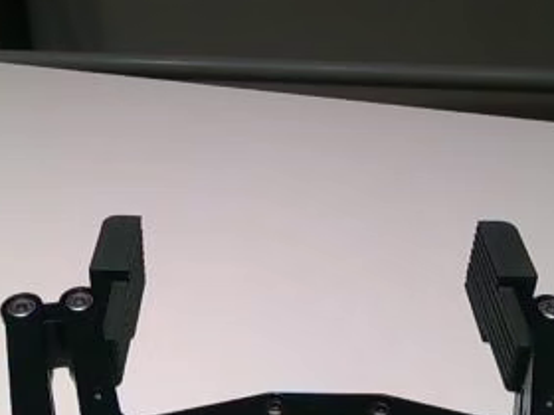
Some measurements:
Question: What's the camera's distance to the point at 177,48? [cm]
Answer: 97.2 centimeters

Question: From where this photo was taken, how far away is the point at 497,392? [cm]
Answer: 28.2 centimeters

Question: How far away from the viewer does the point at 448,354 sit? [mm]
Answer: 297 millimeters

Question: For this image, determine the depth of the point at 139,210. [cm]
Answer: 37.1 centimeters

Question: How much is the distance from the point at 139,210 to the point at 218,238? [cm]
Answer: 4.4 centimeters

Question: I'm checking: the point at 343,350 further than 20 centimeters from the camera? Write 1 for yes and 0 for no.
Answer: 1

